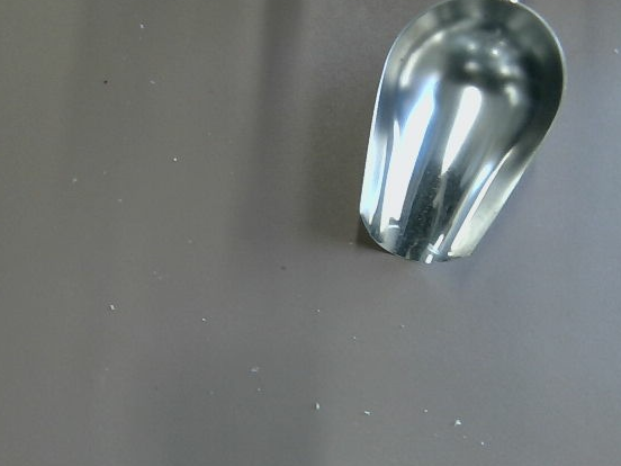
Q1. i need the depth for pixel (425, 16)
Answer in centimetres. Roughly is fine.
A1. about 28 cm

Q2. What depth does the camera see pixel (582, 193) at? Answer in centimetres. Roughly is fine.
A2. about 31 cm

Q3. How far does pixel (258, 290) lie from the point of view of this shot? Answer in centimetres. Roughly is fine.
A3. about 31 cm

Q4. So is pixel (339, 317) further from the camera than 10 cm, would you say?
A4. yes

